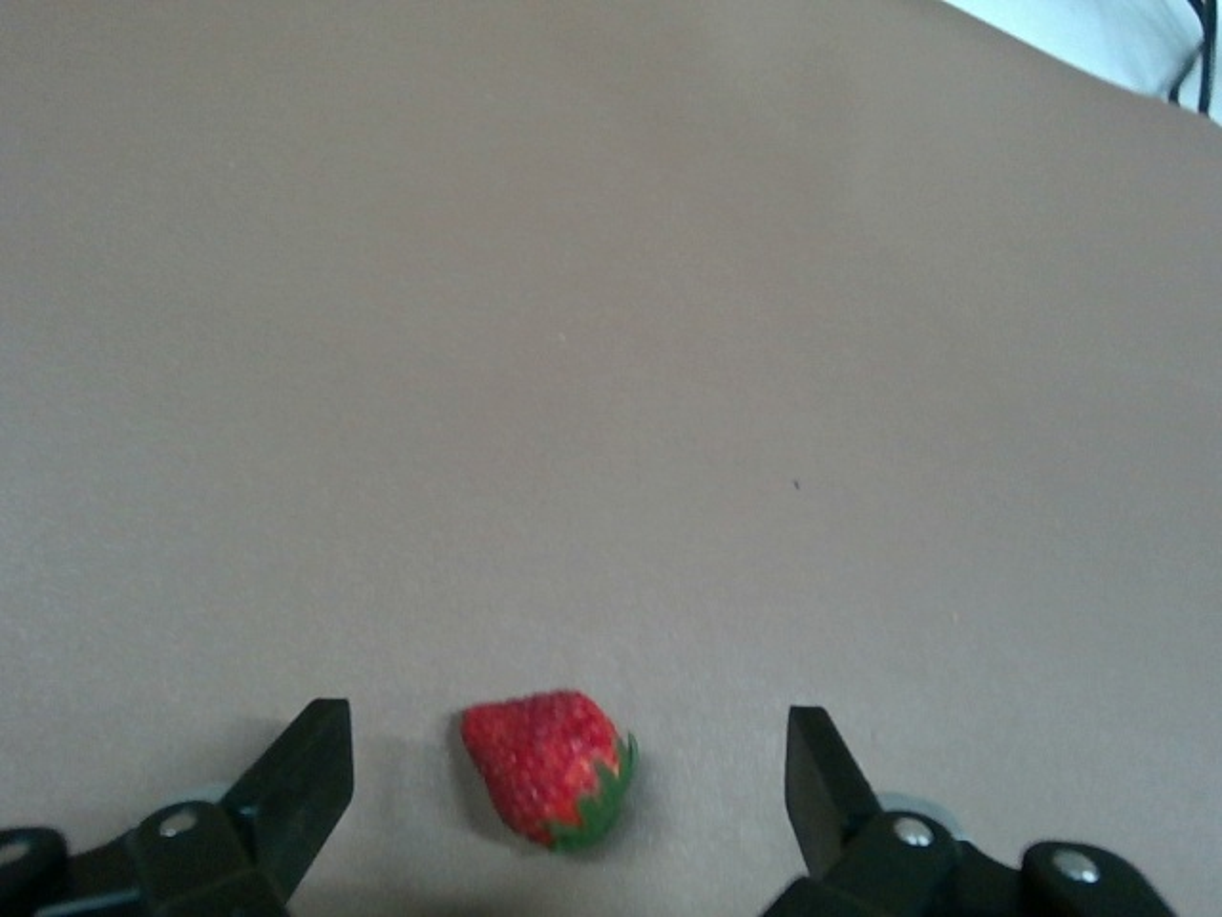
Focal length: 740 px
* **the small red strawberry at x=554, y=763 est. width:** 31 mm.
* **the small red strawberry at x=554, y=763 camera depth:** 147 mm.
